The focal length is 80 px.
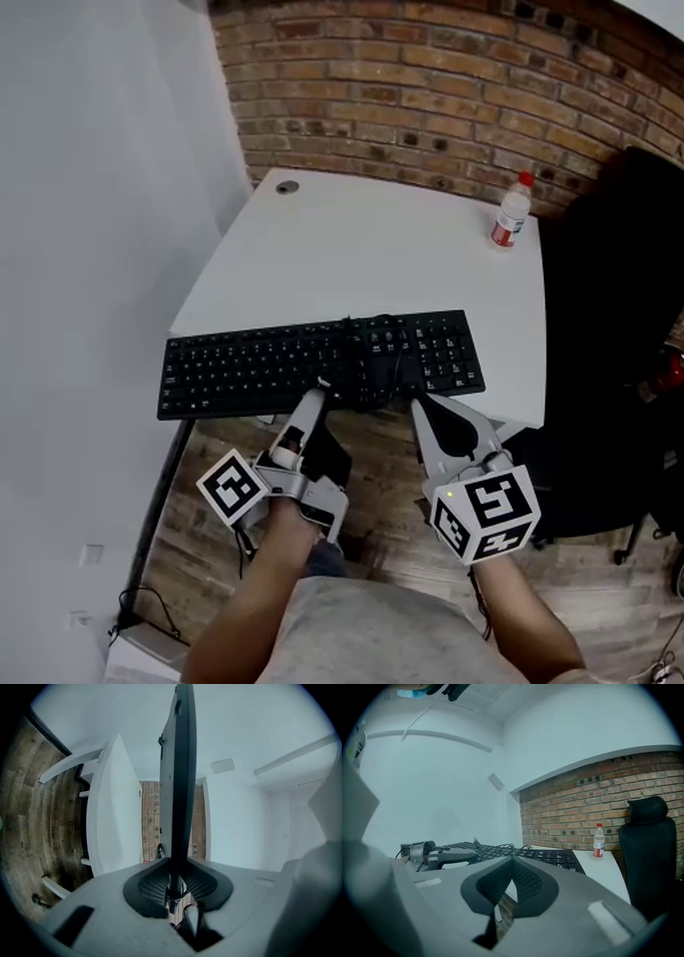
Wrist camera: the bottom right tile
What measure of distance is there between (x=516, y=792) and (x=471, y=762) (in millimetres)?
737

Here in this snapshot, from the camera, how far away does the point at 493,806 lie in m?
1.027

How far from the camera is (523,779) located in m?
0.850

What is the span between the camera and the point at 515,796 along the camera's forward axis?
1.106m

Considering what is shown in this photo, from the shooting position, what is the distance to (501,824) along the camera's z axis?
105.8 cm

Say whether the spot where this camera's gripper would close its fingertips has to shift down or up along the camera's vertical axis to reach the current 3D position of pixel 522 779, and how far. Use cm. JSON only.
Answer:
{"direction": "up", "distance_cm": 50.1}

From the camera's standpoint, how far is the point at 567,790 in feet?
2.141

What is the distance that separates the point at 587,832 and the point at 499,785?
112.1 centimetres

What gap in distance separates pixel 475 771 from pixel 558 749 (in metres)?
0.973

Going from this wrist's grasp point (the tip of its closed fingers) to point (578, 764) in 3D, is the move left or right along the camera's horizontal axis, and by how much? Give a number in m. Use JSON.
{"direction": "right", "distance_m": 0.538}

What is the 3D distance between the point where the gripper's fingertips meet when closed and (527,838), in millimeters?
946

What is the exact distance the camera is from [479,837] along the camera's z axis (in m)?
0.861

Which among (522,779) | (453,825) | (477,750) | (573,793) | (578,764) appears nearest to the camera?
(578,764)

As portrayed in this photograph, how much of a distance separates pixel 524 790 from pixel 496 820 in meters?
0.554

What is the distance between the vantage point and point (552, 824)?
0.764 m

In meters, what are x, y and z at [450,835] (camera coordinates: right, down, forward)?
(-0.617, 0.166, 0.675)

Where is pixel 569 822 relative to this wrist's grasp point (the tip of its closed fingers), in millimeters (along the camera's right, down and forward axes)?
(517, -18, 531)

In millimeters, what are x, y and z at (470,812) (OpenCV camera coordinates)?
(-468, -70, 838)

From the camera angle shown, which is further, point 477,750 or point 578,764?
point 477,750

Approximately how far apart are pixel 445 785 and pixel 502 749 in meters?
1.098

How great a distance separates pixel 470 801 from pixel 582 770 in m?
1.173

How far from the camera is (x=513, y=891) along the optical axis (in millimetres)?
273

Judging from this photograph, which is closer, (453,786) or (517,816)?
(453,786)

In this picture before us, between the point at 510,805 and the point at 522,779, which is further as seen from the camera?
the point at 510,805

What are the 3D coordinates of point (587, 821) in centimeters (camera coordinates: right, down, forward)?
(60.9, 2.3, 52.8)

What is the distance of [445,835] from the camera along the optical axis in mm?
642

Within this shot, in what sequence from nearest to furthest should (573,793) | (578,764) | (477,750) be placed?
(578,764)
(573,793)
(477,750)
